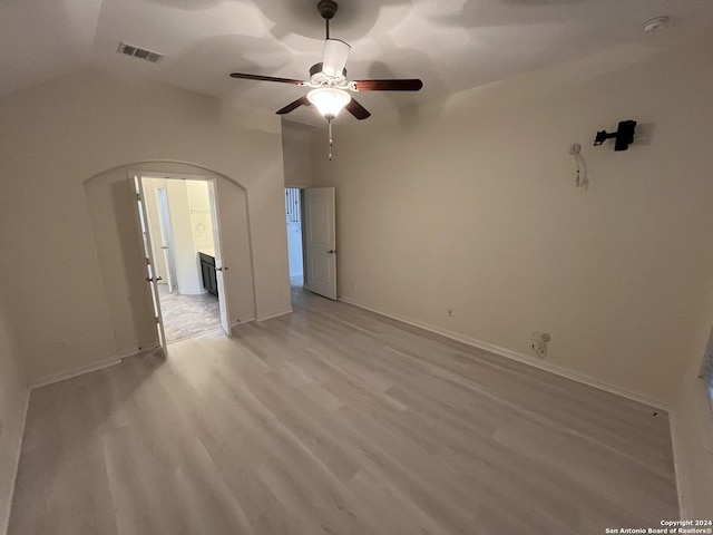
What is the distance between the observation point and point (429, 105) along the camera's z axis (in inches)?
139

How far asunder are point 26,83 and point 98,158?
679mm

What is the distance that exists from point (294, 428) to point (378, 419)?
0.68 meters

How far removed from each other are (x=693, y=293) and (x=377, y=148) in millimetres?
3604

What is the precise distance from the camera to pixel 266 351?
347 cm

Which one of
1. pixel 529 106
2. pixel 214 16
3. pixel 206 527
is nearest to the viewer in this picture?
pixel 206 527

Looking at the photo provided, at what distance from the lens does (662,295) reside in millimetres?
2369

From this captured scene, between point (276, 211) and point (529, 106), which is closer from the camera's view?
point (529, 106)

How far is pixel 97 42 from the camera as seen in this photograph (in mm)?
2285

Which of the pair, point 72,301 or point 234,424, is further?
point 72,301

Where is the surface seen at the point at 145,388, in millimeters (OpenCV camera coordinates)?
(-2032, 1163, 2764)

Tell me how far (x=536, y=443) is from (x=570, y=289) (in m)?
1.49

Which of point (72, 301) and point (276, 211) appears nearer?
point (72, 301)

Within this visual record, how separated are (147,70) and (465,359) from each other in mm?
4439

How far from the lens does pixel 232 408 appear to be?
250 centimetres

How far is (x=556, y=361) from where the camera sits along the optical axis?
298 centimetres

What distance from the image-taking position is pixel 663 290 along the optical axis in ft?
7.73

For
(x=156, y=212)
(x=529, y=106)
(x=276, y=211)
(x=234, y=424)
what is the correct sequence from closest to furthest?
(x=234, y=424), (x=529, y=106), (x=276, y=211), (x=156, y=212)

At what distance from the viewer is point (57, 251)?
2.78m

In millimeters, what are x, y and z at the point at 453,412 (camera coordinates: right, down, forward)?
(828, 1235, 2439)

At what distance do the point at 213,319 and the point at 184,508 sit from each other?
10.2 feet

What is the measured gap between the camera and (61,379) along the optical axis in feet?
9.52

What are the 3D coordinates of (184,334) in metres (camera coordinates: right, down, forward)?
(-2.34, 0.92, 3.90)
